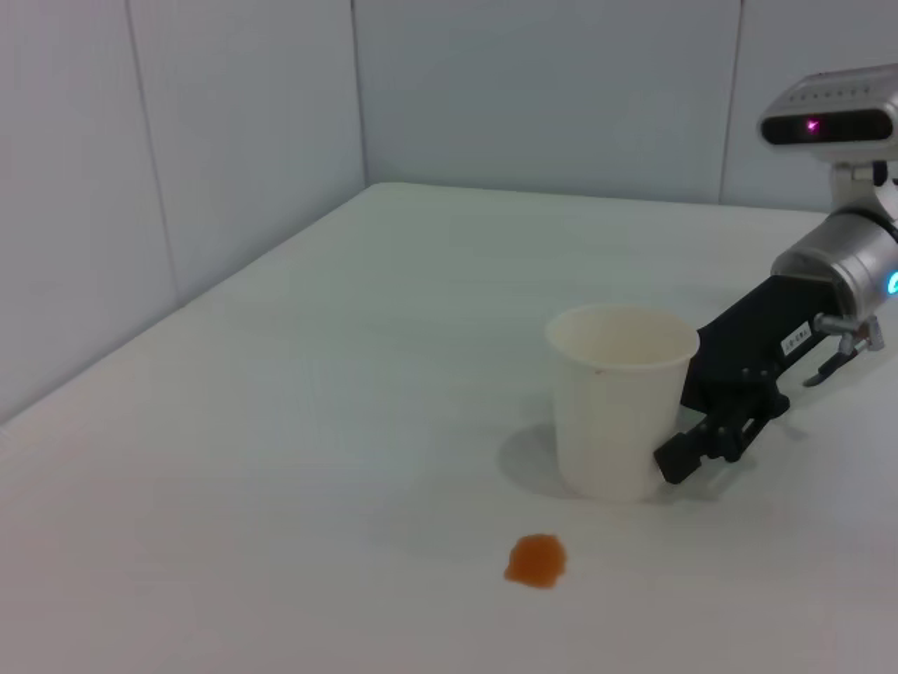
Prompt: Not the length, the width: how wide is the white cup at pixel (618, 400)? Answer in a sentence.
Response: Side to side, the width of the white cup at pixel (618, 400) is about 0.059 metres.

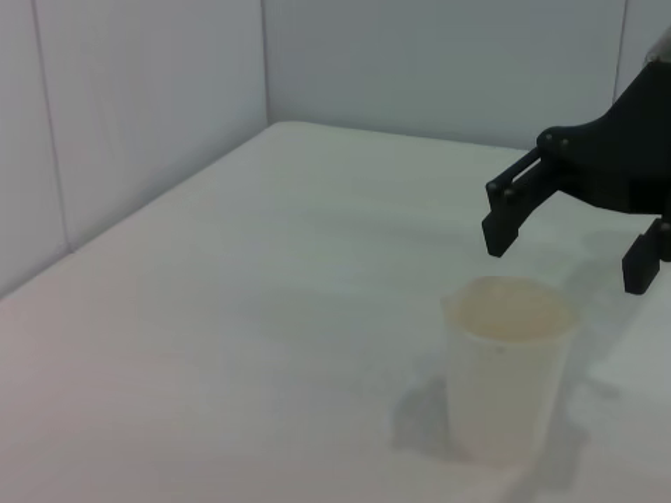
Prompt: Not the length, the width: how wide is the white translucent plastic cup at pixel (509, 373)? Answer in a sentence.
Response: Side to side, the width of the white translucent plastic cup at pixel (509, 373) is about 0.060 metres.

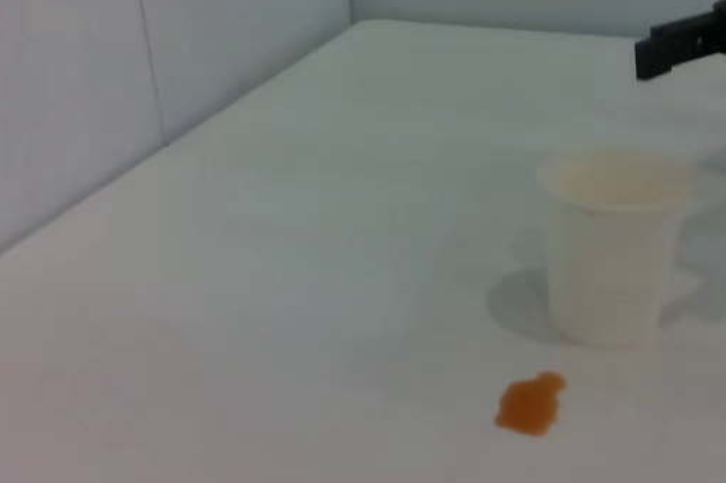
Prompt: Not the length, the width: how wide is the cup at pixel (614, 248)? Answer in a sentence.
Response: Side to side, the width of the cup at pixel (614, 248) is about 0.059 metres.

